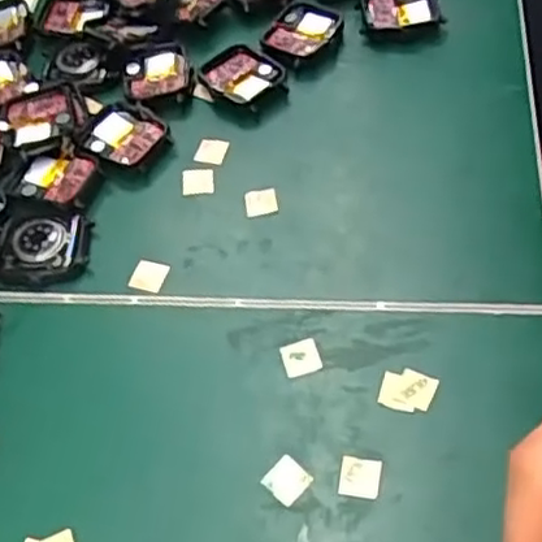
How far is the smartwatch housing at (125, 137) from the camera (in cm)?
42.9
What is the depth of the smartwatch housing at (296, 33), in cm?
47.2
